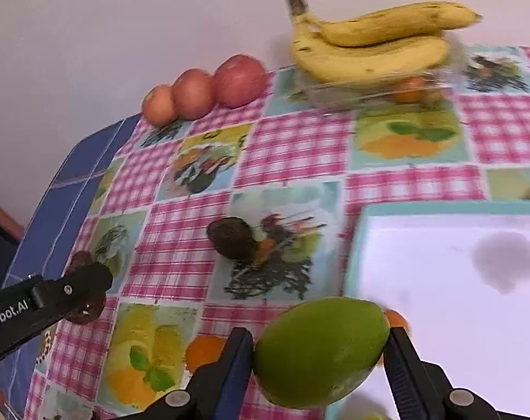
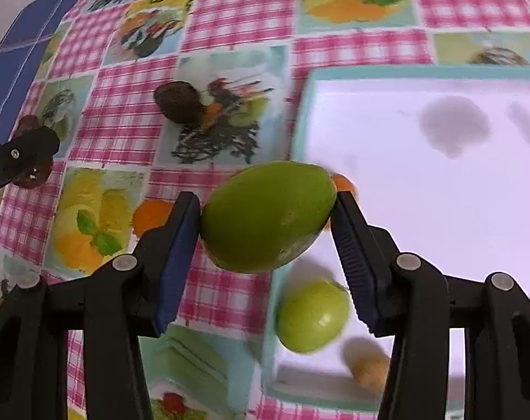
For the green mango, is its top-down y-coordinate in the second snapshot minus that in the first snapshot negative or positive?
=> negative
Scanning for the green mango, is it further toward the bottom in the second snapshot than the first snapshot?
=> no
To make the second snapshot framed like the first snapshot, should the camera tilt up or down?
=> up
